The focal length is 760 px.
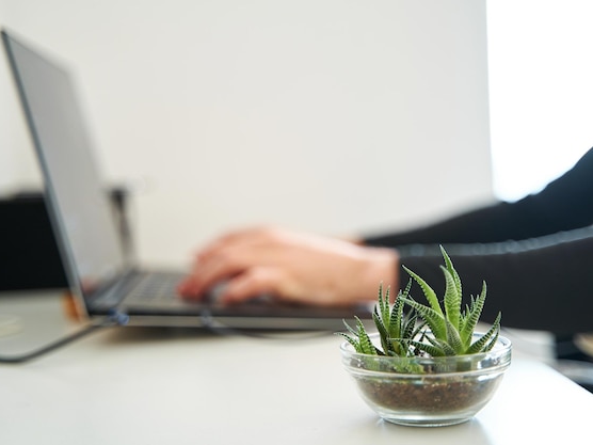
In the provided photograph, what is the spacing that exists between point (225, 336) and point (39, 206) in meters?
0.62

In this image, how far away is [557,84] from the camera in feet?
5.99

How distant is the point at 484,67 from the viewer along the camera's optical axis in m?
1.82

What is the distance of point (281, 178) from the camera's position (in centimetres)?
181

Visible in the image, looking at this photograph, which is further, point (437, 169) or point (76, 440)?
point (437, 169)

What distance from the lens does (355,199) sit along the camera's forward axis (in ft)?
5.99

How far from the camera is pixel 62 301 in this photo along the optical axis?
1.30 m

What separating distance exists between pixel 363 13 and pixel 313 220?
0.51 meters

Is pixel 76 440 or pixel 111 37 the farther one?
pixel 111 37

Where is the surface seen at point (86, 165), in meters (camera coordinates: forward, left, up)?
(1.25, 0.34, 0.09)

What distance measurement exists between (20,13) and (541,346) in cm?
137

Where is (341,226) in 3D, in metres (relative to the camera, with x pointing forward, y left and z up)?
(1.83, -0.11, -0.01)

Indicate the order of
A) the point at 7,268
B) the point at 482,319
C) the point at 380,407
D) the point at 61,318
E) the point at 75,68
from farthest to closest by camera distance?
the point at 75,68
the point at 7,268
the point at 61,318
the point at 482,319
the point at 380,407

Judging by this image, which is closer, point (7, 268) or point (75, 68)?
point (7, 268)

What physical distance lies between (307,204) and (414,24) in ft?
1.63

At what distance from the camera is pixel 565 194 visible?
1.17 m

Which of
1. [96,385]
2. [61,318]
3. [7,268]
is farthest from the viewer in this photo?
[7,268]

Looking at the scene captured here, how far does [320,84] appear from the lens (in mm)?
1815

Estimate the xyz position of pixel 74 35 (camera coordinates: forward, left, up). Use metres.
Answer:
(1.77, 0.51, 0.43)

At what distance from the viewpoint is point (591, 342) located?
2.44 ft

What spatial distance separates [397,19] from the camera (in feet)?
5.94

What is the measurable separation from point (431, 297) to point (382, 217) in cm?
136

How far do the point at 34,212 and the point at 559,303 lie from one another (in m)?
0.95
